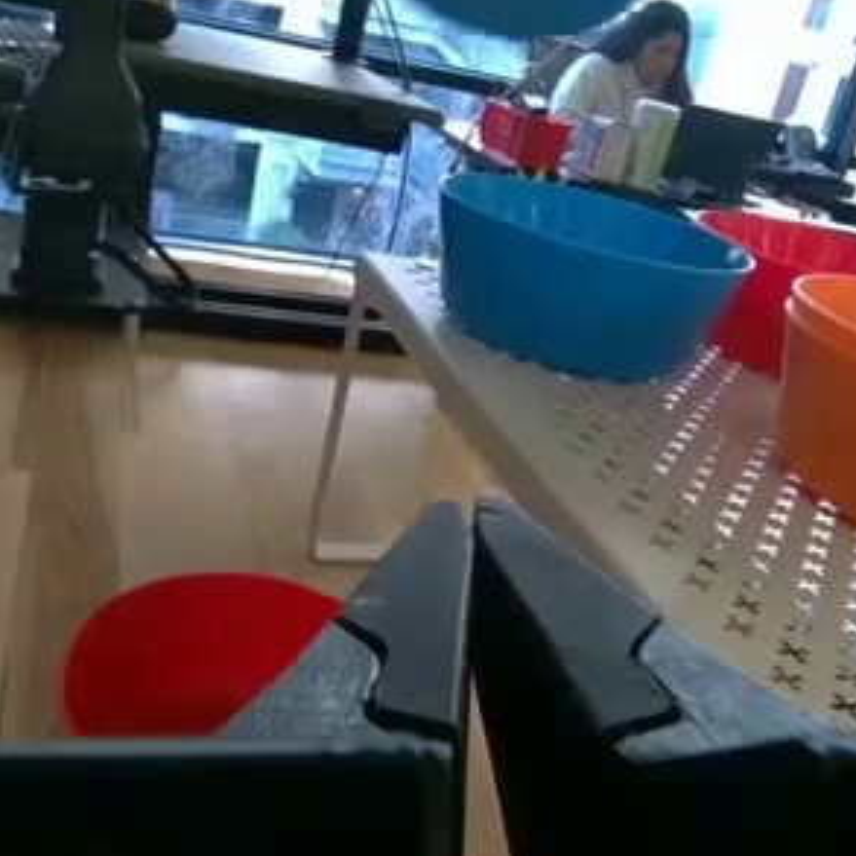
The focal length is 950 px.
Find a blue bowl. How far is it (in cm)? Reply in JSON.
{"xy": [591, 284], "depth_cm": 30.8}
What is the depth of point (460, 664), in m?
0.07
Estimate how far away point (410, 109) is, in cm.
121.0
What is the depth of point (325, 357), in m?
0.72
